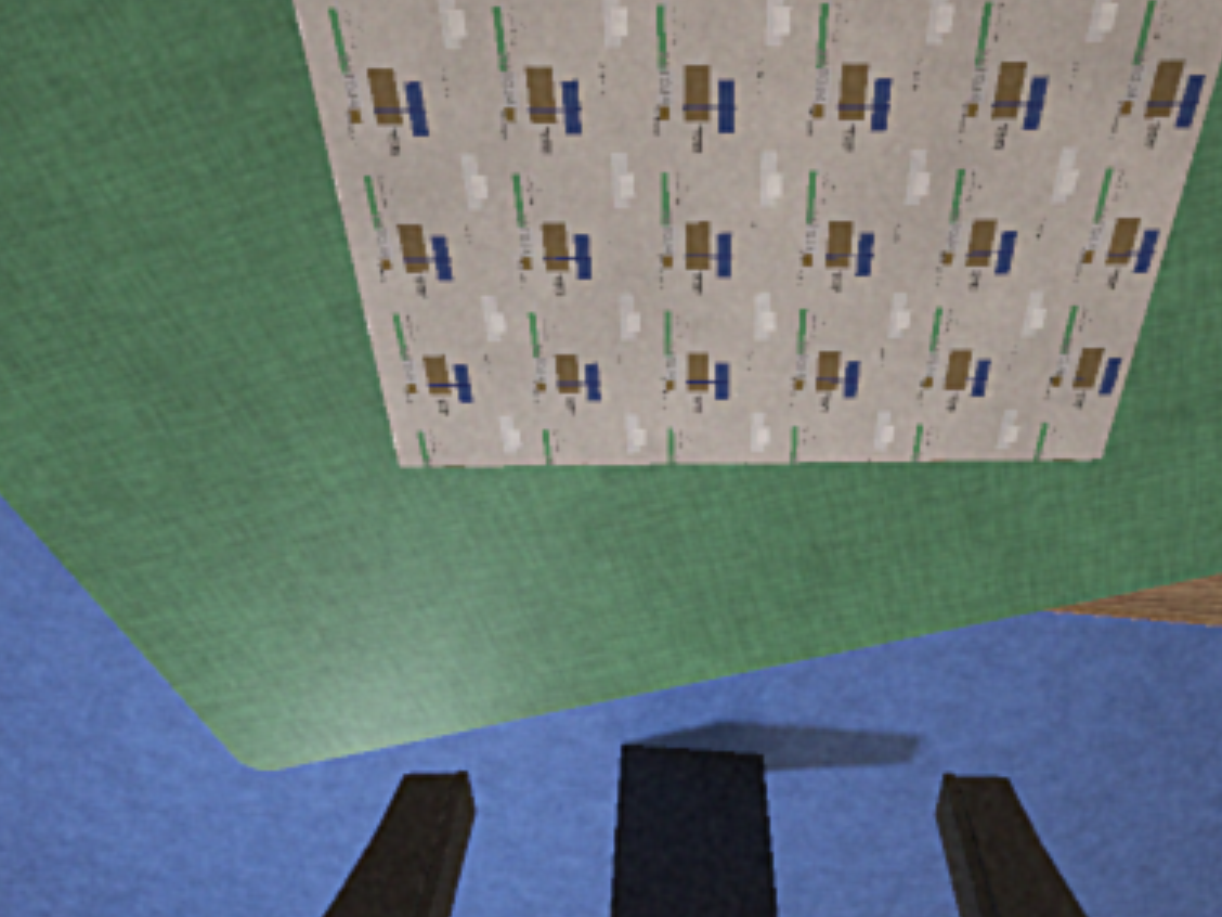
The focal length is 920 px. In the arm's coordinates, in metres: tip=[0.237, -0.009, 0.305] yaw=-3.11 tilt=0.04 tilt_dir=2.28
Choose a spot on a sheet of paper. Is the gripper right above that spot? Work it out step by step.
Sheet of paper: pixel (762, 141)
Spot straight below the gripper: (687, 144)
Offset right in the picture ≈ 0.026 m
Offset up in the picture ≈ 0.000 m
Picture right, in the arm's axes = (cos(yaw), sin(yaw)) = (cos(-3.11), sin(-3.11)) = (-1.000, -0.032)
Picture up, in the arm's axes = (-sin(yaw), cos(yaw)) = (0.032, -1.000)
Move = offset right · picture right + offset up · picture up = 0.026 · (-1.000, -0.032) + 0.000 · (0.032, -1.000) = (-0.026, -0.001) m
New position = tip + move = (0.237, -0.009) + (-0.026, -0.001) = (0.211, -0.010) m
Distance to move = √((-0.026)² + (-0.001)²) = 0.026 m
Lined up (within 0.02 m)? 0.026 ≥ 0.02, so no
